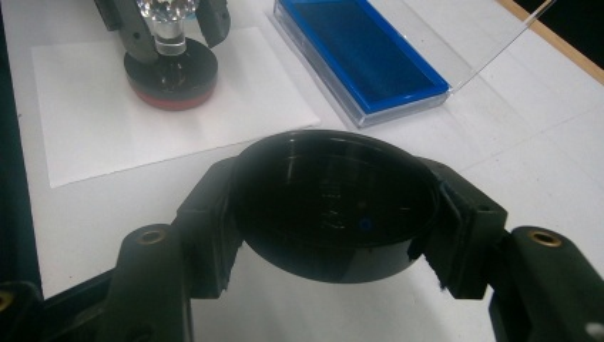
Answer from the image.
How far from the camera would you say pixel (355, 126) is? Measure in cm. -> It's about 21.1 centimeters away.
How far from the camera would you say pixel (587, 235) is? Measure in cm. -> That's 20.5 centimeters.
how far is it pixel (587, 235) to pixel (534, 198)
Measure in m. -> Roughly 0.038 meters.
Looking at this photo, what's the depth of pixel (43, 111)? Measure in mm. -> Around 166 millimeters.
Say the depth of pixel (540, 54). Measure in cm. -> 33.9 centimeters, roughly.
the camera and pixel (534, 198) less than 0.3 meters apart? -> yes
